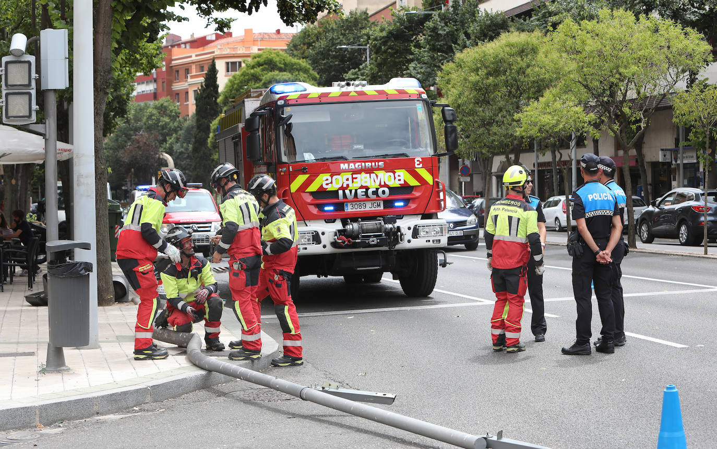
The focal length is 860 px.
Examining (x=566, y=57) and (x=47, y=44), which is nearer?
(x=47, y=44)

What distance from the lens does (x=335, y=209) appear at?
475 inches

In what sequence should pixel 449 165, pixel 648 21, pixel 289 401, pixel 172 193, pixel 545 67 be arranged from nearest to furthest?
pixel 289 401 < pixel 172 193 < pixel 648 21 < pixel 545 67 < pixel 449 165

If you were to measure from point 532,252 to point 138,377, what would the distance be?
396 cm

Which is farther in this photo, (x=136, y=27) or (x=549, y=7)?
(x=549, y=7)

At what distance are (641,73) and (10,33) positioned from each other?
54.8 feet

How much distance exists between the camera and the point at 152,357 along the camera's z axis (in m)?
8.03

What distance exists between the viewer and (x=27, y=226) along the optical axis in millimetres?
17734

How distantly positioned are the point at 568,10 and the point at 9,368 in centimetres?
3319

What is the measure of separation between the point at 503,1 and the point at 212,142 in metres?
35.7

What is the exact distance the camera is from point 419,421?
18.0 feet

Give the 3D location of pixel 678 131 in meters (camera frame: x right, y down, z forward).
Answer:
(13.25, -3.85, 35.59)

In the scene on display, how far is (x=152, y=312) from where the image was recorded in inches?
319

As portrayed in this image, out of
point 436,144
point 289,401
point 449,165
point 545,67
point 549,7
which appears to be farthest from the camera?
point 449,165

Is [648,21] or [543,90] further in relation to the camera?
[543,90]

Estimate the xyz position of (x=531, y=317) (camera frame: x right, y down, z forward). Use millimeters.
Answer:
(2085, 1116, 10367)

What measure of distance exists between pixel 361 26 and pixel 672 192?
42.7m

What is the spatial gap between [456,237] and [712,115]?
7543mm

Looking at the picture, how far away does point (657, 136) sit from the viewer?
37156 mm

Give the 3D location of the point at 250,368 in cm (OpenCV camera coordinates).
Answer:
(-99, 132, 791)

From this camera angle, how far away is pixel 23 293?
1434cm

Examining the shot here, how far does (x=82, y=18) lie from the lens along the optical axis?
8.80 m

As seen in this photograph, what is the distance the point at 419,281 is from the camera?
43.3 feet
